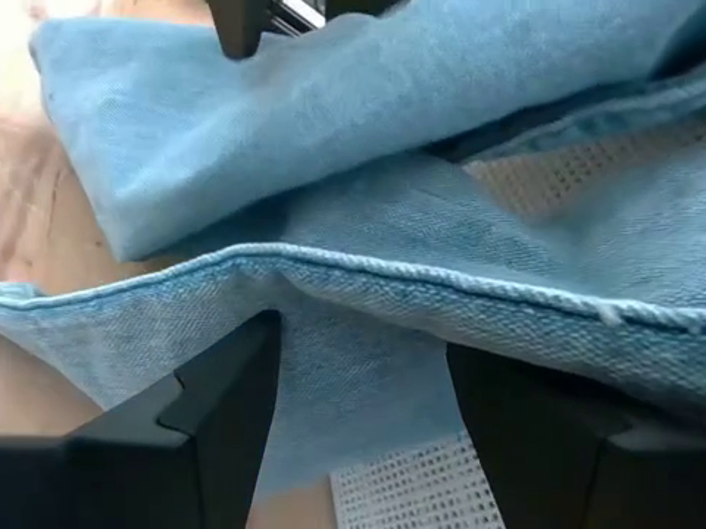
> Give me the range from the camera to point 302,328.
Point 302,328 sits about 10.6 centimetres away.
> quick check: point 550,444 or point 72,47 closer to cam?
Point 550,444 is closer.
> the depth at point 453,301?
The depth is 7.7 centimetres.
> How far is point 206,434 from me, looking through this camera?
Approximately 6.3 centimetres.
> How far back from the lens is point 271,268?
It's about 9.6 centimetres away.
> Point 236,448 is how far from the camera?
Around 7.9 centimetres.
